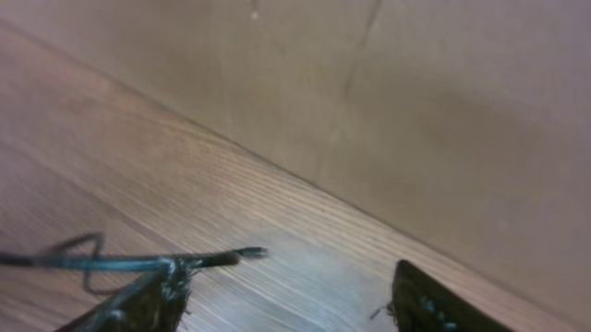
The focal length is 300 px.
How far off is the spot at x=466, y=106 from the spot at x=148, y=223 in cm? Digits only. 37.3
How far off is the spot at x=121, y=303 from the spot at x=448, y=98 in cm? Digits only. 23.6
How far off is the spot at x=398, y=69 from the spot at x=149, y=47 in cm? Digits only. 30.8
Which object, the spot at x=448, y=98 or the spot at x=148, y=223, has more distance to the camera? spot at x=148, y=223
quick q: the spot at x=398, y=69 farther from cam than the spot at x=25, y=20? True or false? false
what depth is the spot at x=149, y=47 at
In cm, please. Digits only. 37.3
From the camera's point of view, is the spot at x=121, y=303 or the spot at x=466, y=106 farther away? spot at x=466, y=106
